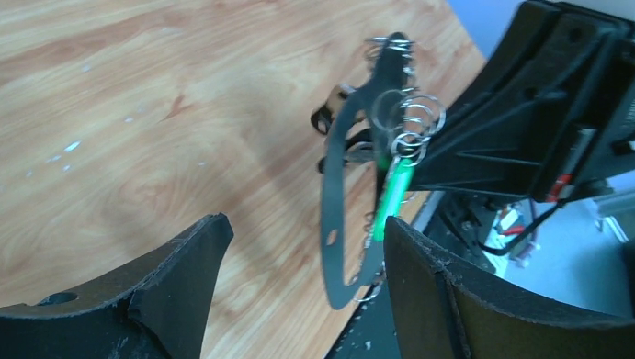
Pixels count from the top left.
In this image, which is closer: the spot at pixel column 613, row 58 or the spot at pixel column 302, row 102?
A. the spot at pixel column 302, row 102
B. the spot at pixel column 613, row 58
B
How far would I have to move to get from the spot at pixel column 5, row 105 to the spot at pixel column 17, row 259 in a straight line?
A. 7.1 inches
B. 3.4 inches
B
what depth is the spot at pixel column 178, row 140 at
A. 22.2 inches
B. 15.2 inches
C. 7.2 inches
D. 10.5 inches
D
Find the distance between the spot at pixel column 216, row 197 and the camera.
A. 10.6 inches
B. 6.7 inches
A
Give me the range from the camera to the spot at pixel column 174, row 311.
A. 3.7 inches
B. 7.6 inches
A
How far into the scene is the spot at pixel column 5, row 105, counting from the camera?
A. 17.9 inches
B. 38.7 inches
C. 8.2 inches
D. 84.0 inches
C
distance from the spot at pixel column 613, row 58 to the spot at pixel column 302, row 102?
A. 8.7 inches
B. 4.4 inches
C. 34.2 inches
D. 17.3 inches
A
